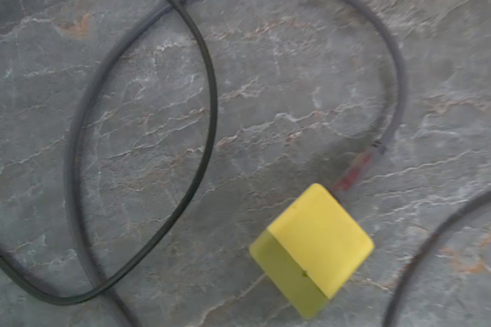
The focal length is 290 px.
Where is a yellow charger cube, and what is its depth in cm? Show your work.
Pixel: (311, 252)
Opposite edges: (276, 286), (349, 215)
Apparent size = sqrt((349 - 276)^2 + (286 - 215)^2) = 102 px
Physical size: about 4.4 cm
Distance = focal length * physical size / apparent size = 290 * 4.4 / 102 = 12.5 cm
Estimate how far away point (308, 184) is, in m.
0.158
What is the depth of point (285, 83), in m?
0.164
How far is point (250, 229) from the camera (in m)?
0.155
